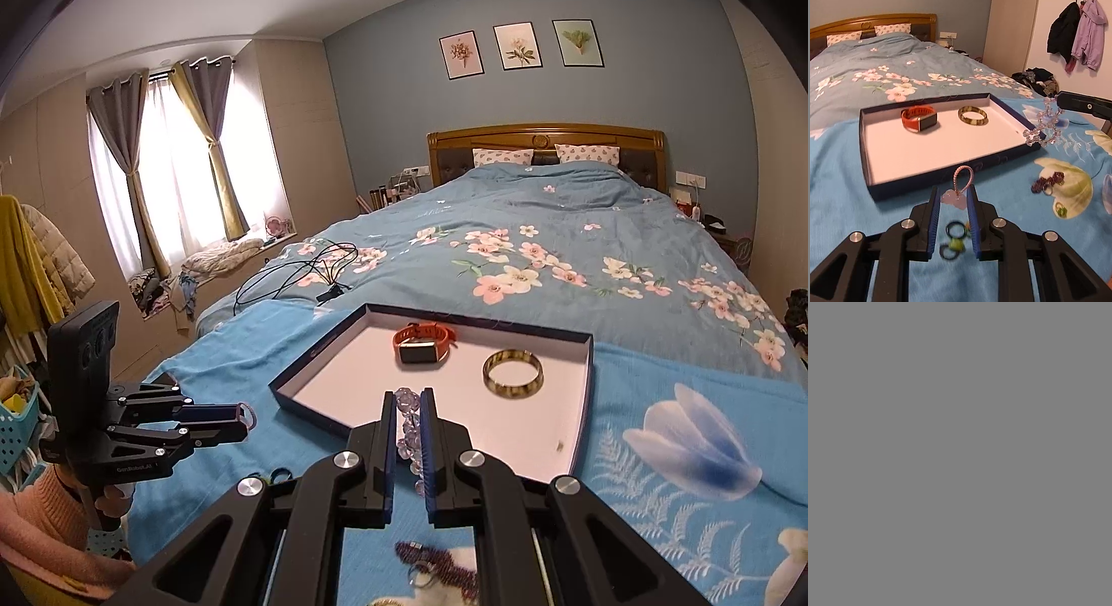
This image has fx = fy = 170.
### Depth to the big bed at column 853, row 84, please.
Roughly 0.509 m.

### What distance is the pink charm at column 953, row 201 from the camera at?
Roughly 0.133 m.

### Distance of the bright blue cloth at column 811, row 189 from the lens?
Roughly 0.162 m.

